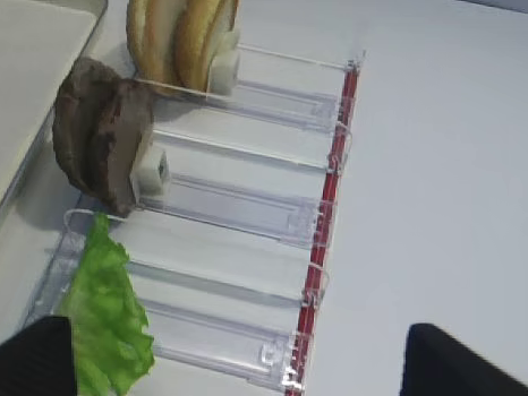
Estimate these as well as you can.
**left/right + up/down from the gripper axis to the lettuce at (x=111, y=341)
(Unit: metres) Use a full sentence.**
Aligning the claw with the lettuce at (x=111, y=341) in the gripper's frame takes 0.074 m to the left and 0.100 m down.

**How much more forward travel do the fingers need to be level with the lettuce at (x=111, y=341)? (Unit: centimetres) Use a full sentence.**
Along the gripper's pointing direction, the lettuce at (x=111, y=341) lies ahead of the fingertips by 16.0 cm.

